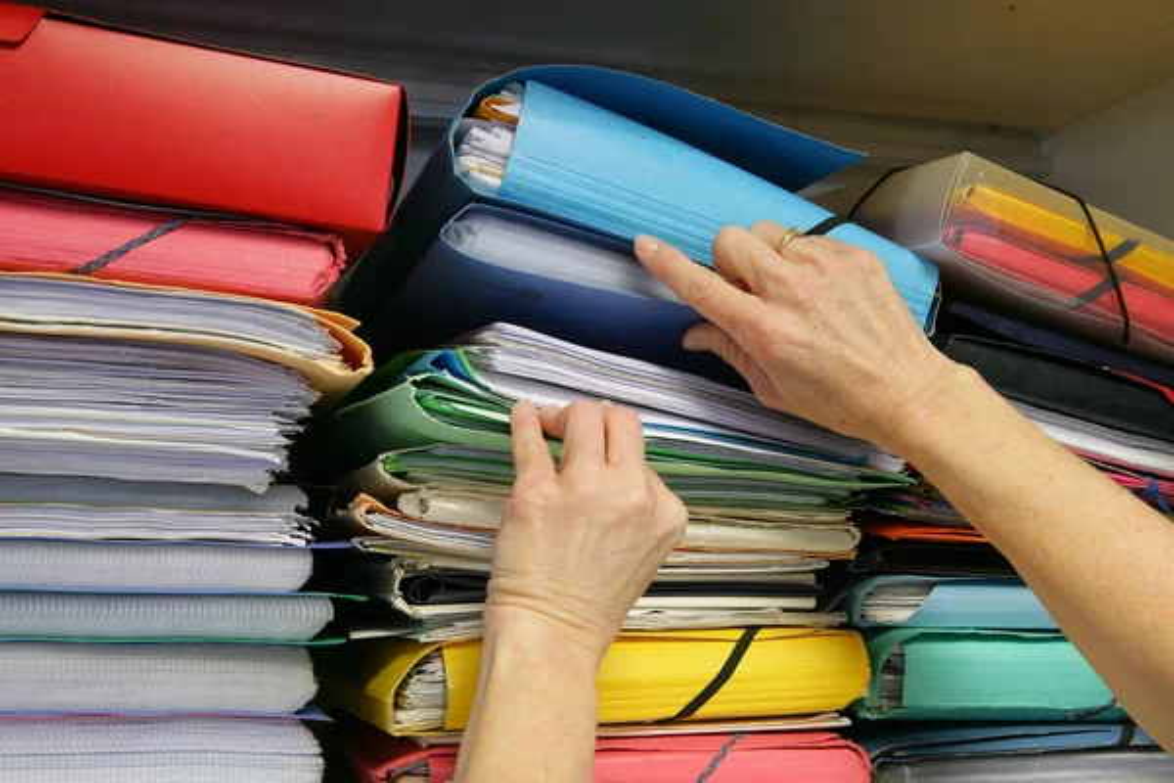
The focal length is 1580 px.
Operator: Please give distance of the teal folder at pixel (983, 678) from the yellow plastic folder at pixel (632, 676).
A: 23.1 cm
B: 11.7 cm
Robot: A
Operator: Which one is closer to the lens, the teal folder at pixel (983, 678) or the green folder at pixel (482, 425), in this image?
A: the teal folder
B: the green folder
Robot: B
Operator: What's the distance to the yellow plastic folder at pixel (632, 676) from the camera position?
A: 87.1 cm
B: 54.4 cm
C: 139.2 cm
Robot: A
